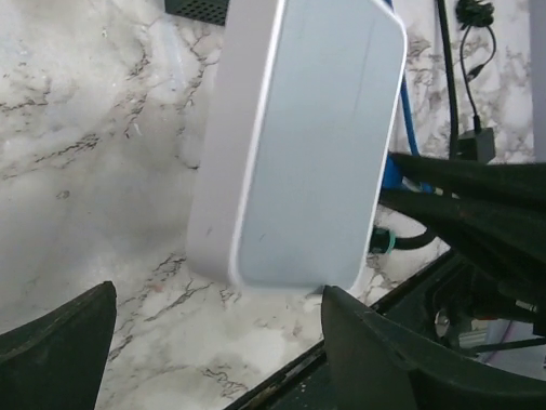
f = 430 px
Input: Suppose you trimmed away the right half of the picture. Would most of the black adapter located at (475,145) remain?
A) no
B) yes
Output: A
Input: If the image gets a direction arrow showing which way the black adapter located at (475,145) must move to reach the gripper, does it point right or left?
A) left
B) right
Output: A
